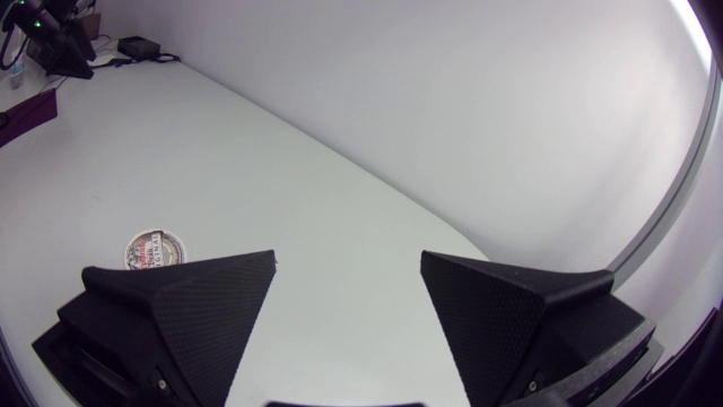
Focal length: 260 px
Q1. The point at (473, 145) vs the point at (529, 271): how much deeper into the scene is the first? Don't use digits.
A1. five hundred thirty-eight millimetres

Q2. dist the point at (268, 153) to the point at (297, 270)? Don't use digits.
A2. three hundred fourteen millimetres

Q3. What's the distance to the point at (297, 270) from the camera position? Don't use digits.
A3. three hundred eighty-two millimetres

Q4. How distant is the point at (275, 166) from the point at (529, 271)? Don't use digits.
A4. five hundred forty-eight millimetres

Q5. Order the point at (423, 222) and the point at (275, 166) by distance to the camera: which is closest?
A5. the point at (275, 166)

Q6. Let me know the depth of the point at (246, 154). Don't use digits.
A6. five hundred forty-three millimetres

